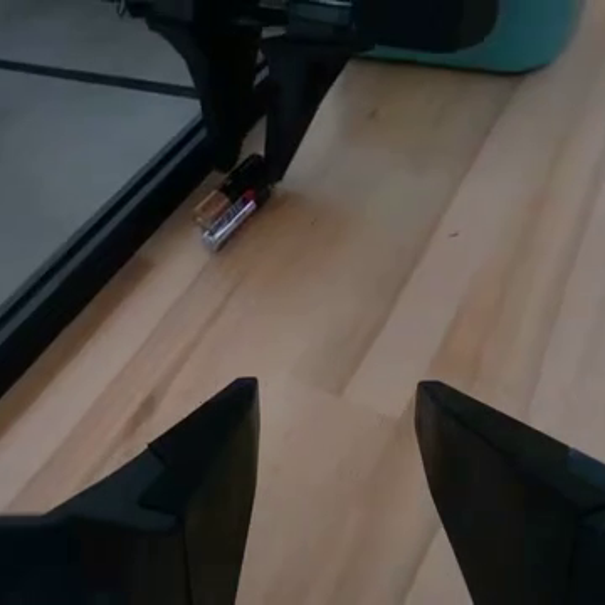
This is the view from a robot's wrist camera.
gripper line-up move for the teal bin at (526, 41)	Right 115 millimetres and up 90 millimetres
the teal bin axial distance ahead of gripper	217 millimetres
